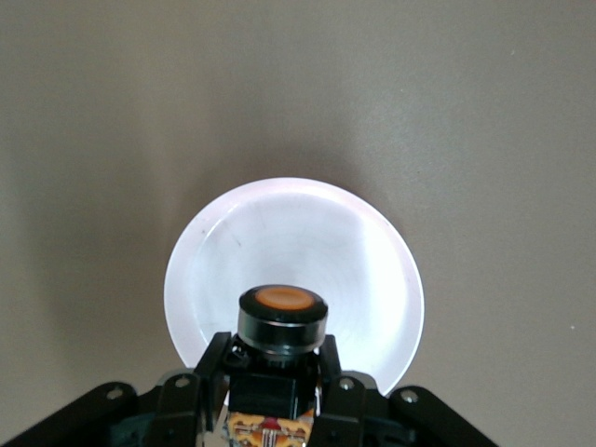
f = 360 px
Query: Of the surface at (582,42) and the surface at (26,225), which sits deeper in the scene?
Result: The surface at (26,225).
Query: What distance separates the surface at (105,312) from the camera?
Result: The depth is 28.7 cm.
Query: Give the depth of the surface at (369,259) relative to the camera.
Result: I'd estimate 25.2 cm.
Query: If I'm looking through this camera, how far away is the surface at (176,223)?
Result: It's 26.9 cm away.
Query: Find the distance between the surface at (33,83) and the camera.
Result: It's about 26.2 cm away.
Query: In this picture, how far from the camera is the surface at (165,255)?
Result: It's about 27.4 cm away.
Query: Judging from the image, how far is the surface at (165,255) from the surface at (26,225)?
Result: Around 11.6 cm.
